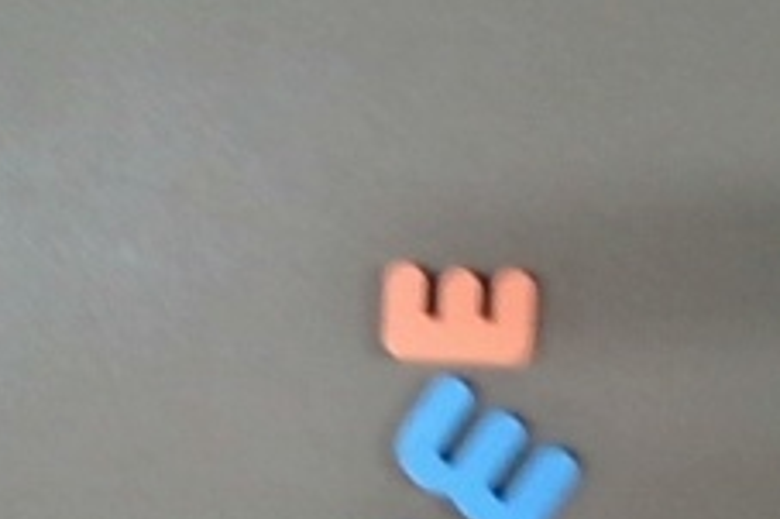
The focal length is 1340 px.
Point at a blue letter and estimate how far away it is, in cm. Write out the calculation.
Location: (503, 500)
Edge pixels: (411, 415), (557, 512)
Span in the image = √((557 - 411)² + (512 - 415)²) = 175 px
True span ≈ 3.9 cm
Distance from the camera = focal length · true span / span in the image = 1340 · 3.9 / 175 = 29.9 cm
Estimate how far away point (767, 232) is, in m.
0.289
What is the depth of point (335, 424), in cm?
30.0
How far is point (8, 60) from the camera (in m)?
0.291
